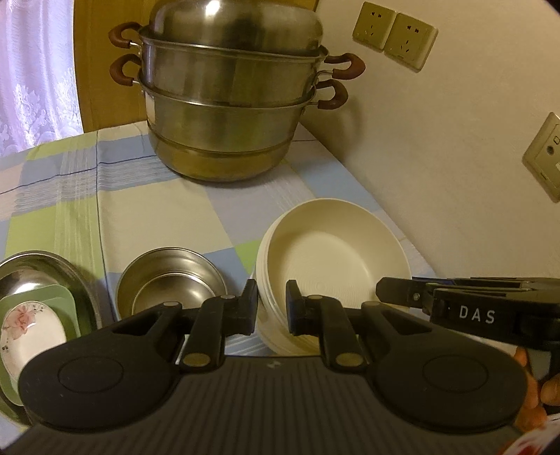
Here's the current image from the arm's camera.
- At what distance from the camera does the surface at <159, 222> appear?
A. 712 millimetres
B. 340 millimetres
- B
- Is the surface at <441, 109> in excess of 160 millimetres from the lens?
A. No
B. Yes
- B
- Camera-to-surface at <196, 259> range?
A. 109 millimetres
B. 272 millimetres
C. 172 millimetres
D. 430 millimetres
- B
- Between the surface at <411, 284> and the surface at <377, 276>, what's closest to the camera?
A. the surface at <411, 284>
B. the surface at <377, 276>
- A
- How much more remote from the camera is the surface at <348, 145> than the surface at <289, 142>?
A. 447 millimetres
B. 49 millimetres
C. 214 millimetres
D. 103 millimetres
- D
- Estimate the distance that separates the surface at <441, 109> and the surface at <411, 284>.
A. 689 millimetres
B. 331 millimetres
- B
